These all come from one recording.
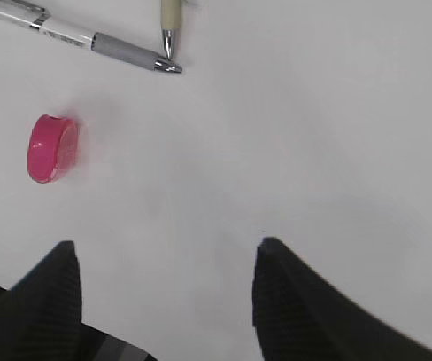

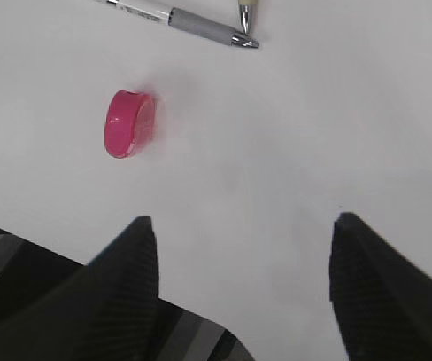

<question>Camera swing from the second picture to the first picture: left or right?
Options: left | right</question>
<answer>right</answer>
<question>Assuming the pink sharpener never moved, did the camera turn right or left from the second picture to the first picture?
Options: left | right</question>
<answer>right</answer>
